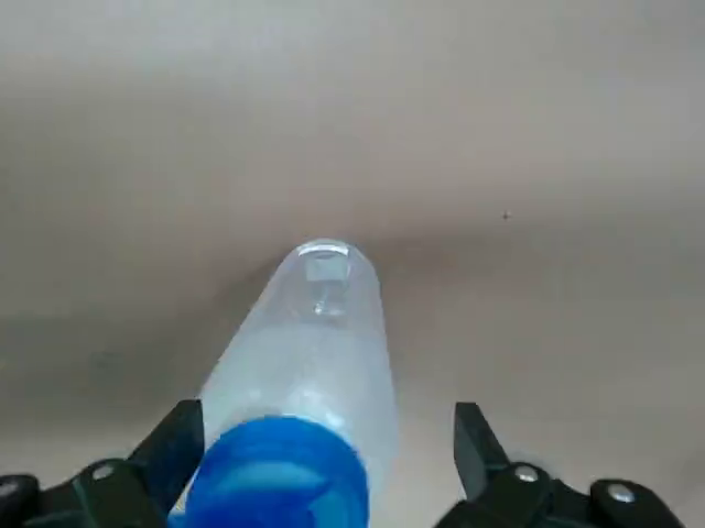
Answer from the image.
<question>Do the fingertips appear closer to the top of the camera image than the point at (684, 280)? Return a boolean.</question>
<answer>False</answer>
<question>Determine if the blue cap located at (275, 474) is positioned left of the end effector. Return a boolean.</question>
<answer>True</answer>
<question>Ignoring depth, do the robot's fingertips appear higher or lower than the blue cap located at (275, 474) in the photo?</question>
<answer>Higher</answer>
